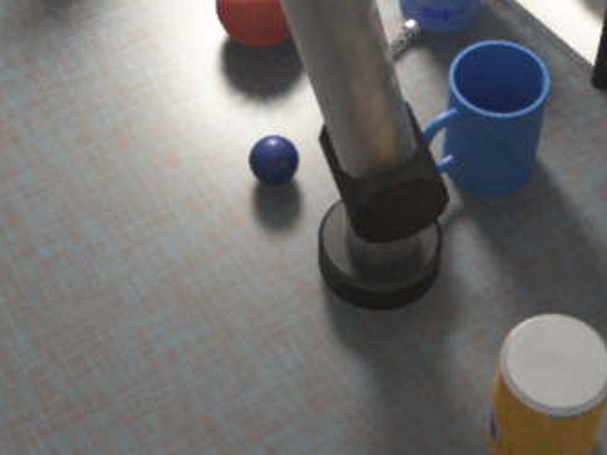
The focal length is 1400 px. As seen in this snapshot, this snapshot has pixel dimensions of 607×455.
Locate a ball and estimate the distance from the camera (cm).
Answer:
[273,159], 109.1 cm

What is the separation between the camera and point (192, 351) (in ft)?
3.408

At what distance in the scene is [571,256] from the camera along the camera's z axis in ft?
3.531

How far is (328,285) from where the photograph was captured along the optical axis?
3.480ft

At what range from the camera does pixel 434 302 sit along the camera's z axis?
41.60 inches

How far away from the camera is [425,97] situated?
46.03 inches

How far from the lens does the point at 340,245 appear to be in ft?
3.430

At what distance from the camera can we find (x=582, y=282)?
3.488ft
